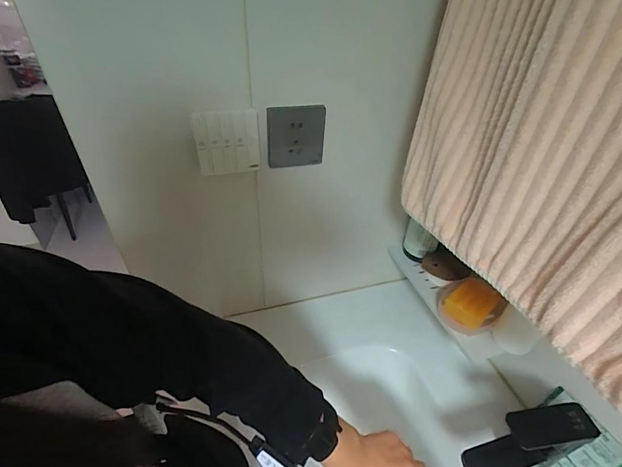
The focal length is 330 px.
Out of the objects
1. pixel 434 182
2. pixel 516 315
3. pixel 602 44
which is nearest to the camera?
pixel 602 44

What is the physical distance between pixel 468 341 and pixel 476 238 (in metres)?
0.276

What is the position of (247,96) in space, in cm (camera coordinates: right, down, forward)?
(-7.8, -17.0, 41.3)

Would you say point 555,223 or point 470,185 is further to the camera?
point 470,185

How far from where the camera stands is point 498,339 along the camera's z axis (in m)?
0.537

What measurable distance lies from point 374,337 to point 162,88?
1.845 ft

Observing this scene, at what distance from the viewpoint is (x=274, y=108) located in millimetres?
460

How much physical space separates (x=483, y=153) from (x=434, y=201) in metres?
0.079

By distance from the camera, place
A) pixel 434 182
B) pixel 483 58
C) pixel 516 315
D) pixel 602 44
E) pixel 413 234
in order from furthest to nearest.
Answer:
pixel 413 234 > pixel 516 315 > pixel 434 182 > pixel 483 58 > pixel 602 44

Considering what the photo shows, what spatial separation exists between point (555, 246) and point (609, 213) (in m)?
0.050

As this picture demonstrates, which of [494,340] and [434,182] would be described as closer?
[434,182]

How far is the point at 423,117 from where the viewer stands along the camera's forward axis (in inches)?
16.51

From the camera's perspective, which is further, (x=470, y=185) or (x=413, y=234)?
(x=413, y=234)

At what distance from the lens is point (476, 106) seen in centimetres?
35.4

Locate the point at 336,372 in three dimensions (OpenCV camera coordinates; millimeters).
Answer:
(49, 267, 642)

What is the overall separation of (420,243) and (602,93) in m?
0.424

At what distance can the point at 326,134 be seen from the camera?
0.505 meters

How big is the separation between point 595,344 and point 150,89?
0.454m

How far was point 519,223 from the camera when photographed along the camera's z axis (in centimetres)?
32.0

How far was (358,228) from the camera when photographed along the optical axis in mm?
633

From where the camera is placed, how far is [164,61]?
0.270 metres

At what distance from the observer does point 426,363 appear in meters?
0.641

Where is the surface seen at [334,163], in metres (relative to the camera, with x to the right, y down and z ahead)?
(0.039, -0.113, 0.541)
